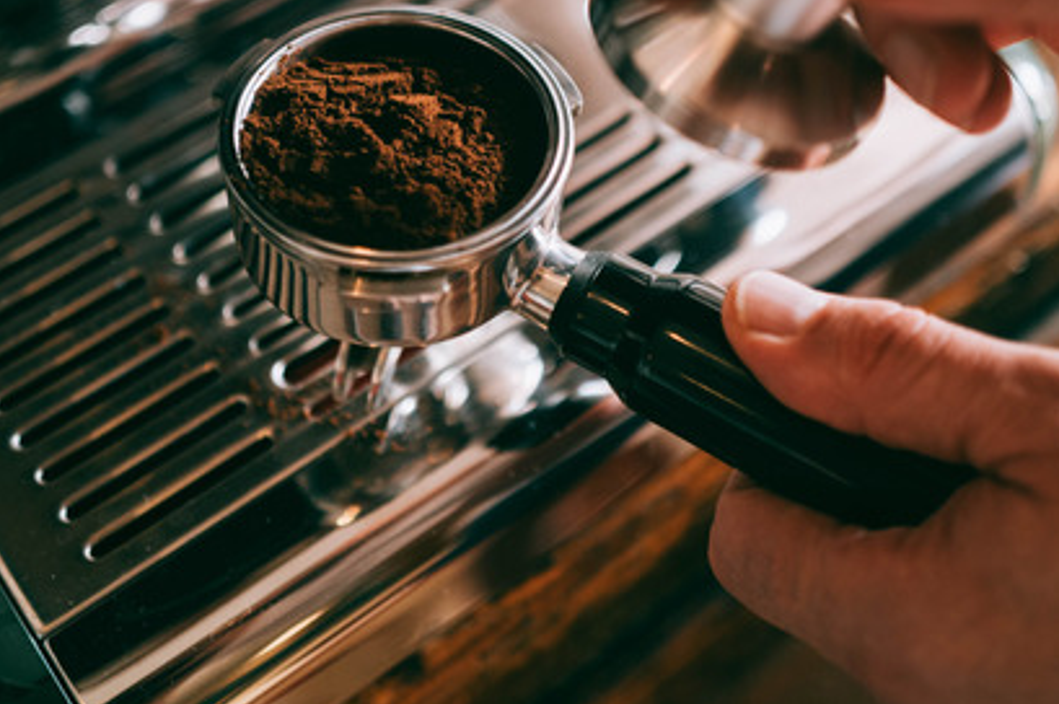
[request] Find the depth of the tamper base.
A: 12.9 inches
B: 44.4 inches
C: 23.9 inches
D: 82.4 inches
[reply] A
[request] How far is the black portafilter handle located at (728,397) from where the picture was taken?
A: 27.5 inches
B: 13.3 inches
[reply] B
[request] Could you work out the distance between the black portafilter handle located at (728,397) and the tamper base located at (731,68)?
A: 0.9 inches
B: 4.4 inches
C: 1.6 inches
D: 2.6 inches
[reply] D
